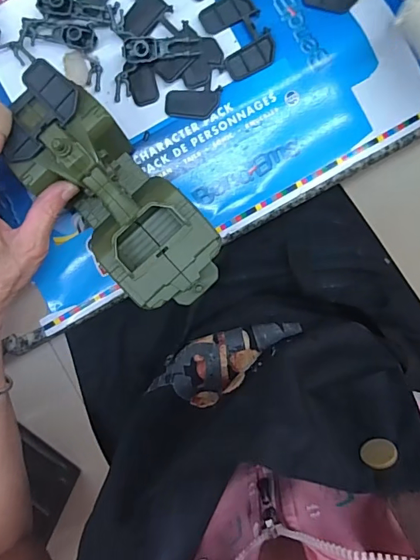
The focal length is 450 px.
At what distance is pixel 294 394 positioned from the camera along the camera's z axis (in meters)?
0.25

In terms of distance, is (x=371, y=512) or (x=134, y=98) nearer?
(x=371, y=512)

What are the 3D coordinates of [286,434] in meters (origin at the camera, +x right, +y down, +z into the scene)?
(0.035, 0.070, 0.217)

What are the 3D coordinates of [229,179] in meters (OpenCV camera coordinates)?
(0.015, -0.089, 0.380)

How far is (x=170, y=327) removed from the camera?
0.53 metres

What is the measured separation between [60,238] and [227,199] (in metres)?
0.15

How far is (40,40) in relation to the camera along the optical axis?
34.9 cm

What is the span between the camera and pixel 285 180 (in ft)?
1.25

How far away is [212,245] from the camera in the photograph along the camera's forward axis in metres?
0.32

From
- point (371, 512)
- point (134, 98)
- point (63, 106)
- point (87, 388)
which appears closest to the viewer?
point (371, 512)

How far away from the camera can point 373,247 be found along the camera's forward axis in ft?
1.76

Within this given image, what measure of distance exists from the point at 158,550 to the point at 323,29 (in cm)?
39.0

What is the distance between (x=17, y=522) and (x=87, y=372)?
0.21 metres

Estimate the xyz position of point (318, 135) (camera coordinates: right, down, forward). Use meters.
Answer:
(0.092, -0.127, 0.378)

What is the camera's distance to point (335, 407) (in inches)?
9.71

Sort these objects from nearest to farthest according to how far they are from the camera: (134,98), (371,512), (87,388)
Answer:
(371,512)
(134,98)
(87,388)

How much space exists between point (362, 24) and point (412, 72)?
0.06 metres

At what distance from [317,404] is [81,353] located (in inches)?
14.77

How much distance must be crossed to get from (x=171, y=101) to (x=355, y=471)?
30.2 cm

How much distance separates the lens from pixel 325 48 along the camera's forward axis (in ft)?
1.21

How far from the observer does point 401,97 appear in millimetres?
378
